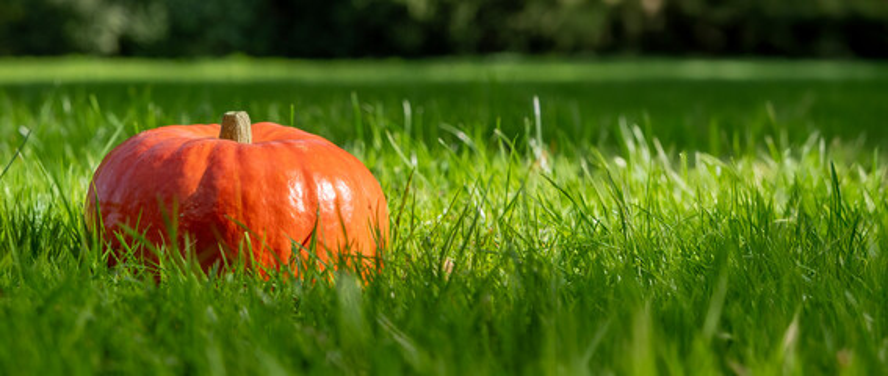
length the pumpkin at x=238, y=196 please
In inches, please. Tell me briefly.
=> 8.5 inches, roughly.
